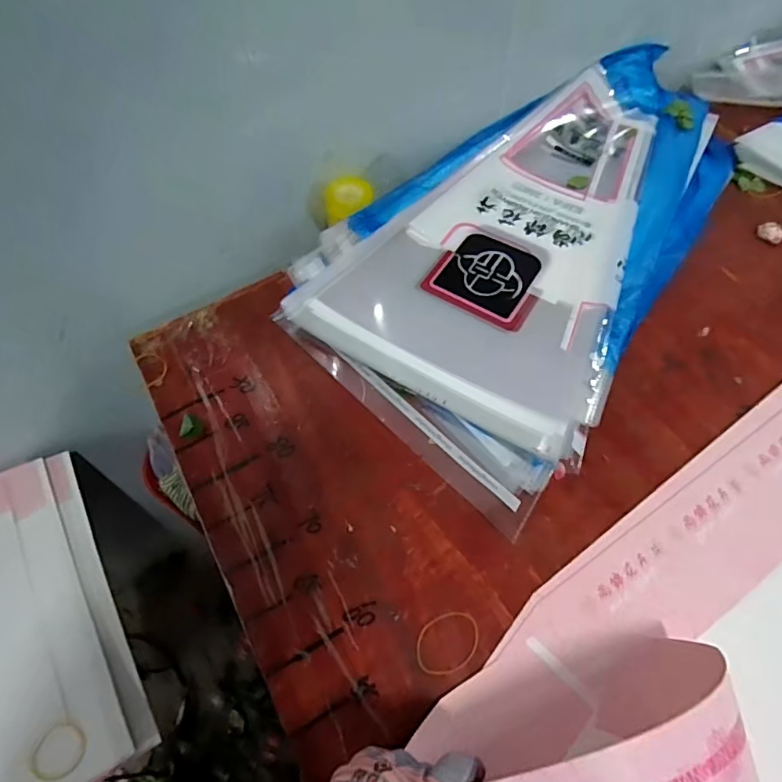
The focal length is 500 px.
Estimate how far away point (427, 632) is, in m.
0.45
